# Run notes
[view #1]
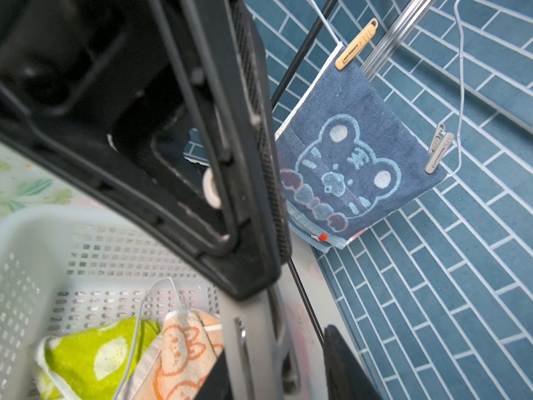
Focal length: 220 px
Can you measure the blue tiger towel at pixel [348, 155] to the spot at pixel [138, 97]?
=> Somewhere around 33.7 cm.
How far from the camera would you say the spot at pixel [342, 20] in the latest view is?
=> Roughly 52.3 cm from the viewpoint.
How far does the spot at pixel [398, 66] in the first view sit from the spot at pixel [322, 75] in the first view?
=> Approximately 40.6 cm.
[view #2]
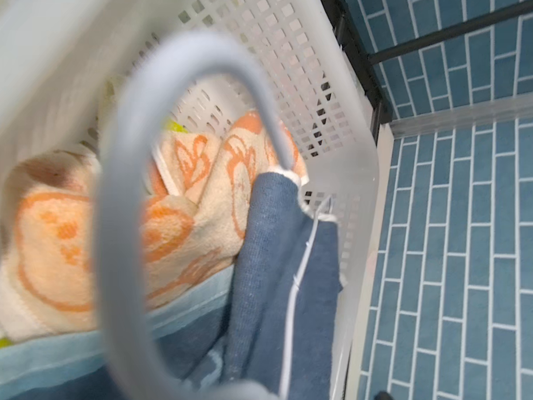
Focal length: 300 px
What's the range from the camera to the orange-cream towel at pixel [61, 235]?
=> Somewhere near 12.7 cm.
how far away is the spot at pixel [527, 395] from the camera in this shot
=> About 39.2 cm from the camera.
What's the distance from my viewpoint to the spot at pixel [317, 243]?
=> It's about 22.9 cm away.
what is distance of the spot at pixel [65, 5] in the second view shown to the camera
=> Its depth is about 10.8 cm.
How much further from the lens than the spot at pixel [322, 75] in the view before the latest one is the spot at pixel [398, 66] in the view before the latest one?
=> About 26.2 cm further away.
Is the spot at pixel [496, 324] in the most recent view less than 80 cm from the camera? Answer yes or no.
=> yes
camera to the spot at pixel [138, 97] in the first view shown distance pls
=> About 6.4 cm.
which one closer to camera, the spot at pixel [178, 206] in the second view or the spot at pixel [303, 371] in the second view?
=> Looks like the spot at pixel [178, 206] in the second view.
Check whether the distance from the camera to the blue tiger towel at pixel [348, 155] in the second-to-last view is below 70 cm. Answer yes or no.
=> yes
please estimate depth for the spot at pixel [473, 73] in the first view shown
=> About 44.5 cm.
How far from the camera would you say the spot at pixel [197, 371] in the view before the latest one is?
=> Roughly 26.2 cm.
